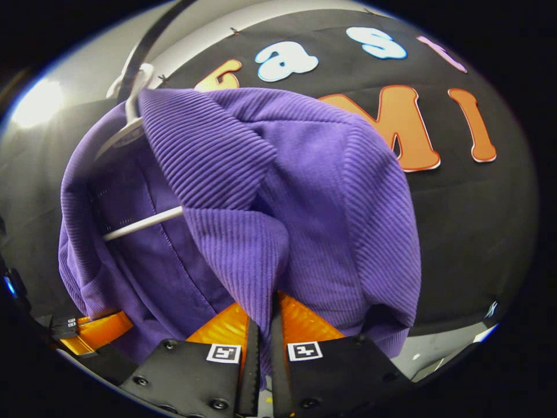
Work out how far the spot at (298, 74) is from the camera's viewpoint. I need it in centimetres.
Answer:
49.8 centimetres.
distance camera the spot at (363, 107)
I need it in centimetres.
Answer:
45.7 centimetres.
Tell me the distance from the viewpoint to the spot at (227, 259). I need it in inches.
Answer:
3.7 inches.
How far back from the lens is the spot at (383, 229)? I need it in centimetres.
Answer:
10.7 centimetres.
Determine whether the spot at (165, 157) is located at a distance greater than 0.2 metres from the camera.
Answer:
No.
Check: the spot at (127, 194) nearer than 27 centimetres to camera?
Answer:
Yes.
